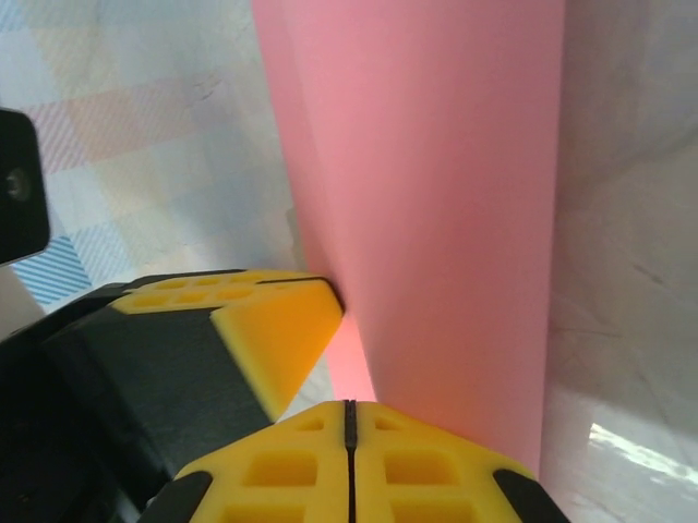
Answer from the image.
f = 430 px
How far off is the spot at [524, 224] from whoever took this picture, in cm? A rough figure will do. Spell it out.
Answer: Eight centimetres
I want to know how far the spot at [651, 214] is from the camera. Report lengths in cm. A rough figure will do. Spell it out.
Answer: Six centimetres
How big is the depth gap between the spot at [70, 59] and the spot at [426, 457], in cm? A rough figure will do. Spell it out.
Answer: Seventeen centimetres
Estimate the true distance between the spot at [256, 404] and the spot at [426, 457]. Report lengths in cm. A rough figure will do. Spell it out.
Answer: Six centimetres
Identify the one closer to the camera: the spot at [592, 457] or the spot at [256, 404].
Answer: The spot at [592, 457]
Looking at this photo, what's the depth of the spot at [56, 342], in cm? A rough figure will do. Spell it out.
Answer: Eleven centimetres
